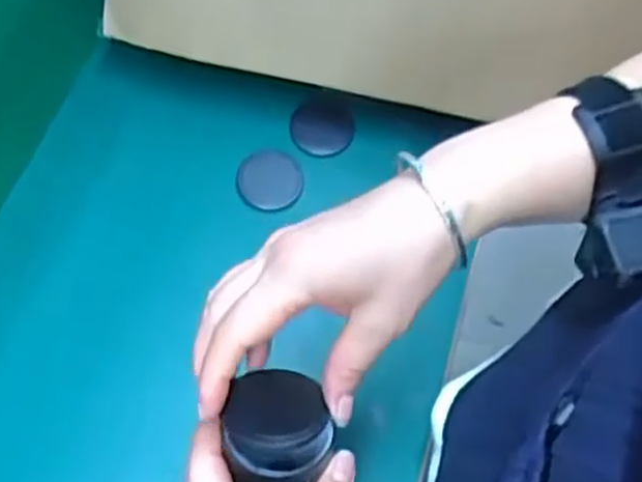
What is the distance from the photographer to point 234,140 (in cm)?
60.0

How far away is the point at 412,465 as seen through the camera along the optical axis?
20.74 inches

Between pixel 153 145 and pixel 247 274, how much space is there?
282 mm

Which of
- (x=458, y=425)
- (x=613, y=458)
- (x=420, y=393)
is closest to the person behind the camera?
(x=613, y=458)

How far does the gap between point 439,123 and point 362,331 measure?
0.295 metres

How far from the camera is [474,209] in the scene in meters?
0.344

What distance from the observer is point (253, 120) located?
598 millimetres

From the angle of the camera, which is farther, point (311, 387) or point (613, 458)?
point (311, 387)

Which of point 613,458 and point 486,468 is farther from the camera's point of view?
point 486,468

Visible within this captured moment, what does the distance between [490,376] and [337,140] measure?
23.4 centimetres

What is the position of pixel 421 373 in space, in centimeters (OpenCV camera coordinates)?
(6.9, 9.0, 54.0)

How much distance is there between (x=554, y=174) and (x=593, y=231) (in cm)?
3.1

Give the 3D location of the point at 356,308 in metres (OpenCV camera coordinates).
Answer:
(0.015, 0.029, 0.339)

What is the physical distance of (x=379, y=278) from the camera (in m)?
0.332

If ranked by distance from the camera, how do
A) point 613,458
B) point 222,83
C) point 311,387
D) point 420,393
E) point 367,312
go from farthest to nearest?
1. point 222,83
2. point 420,393
3. point 311,387
4. point 367,312
5. point 613,458

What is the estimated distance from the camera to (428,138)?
0.598 m

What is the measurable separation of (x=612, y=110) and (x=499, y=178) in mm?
61

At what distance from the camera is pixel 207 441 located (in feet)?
1.181

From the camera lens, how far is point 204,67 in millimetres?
598

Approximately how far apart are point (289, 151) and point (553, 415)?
0.336 m

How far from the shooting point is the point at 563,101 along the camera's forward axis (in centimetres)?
36.7

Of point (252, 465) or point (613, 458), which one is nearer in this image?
point (613, 458)

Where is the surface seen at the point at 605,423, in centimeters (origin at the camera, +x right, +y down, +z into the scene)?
(10.0, 6.4, 28.3)
